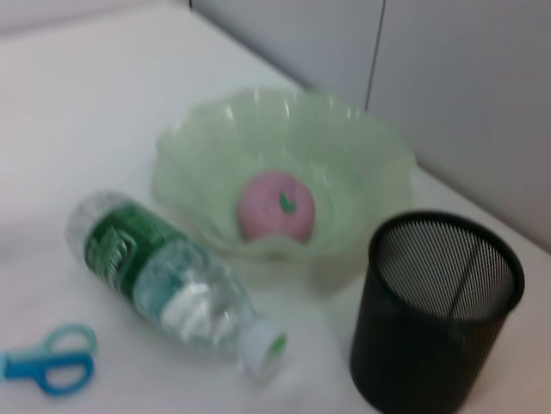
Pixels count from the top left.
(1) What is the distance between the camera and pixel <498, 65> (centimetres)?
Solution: about 41.8cm
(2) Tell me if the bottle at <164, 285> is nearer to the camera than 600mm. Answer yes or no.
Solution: yes
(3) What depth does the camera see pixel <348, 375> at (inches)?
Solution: about 13.7in
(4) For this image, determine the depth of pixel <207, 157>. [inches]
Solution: about 18.7in
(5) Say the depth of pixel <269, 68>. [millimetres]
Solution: about 664mm
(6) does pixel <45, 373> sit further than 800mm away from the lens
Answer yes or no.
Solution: no
